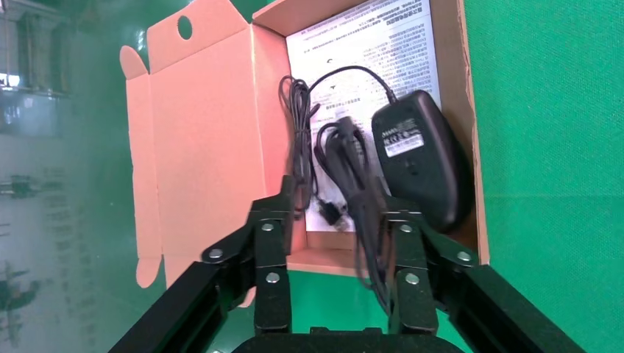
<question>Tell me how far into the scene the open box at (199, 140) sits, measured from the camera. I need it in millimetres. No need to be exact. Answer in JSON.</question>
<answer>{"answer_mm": 353}</answer>
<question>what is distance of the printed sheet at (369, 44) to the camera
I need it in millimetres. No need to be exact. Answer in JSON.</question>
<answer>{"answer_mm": 274}</answer>
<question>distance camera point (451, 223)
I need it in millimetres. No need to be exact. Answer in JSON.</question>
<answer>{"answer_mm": 212}</answer>
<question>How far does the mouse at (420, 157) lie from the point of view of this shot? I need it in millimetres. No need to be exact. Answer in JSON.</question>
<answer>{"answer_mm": 221}</answer>
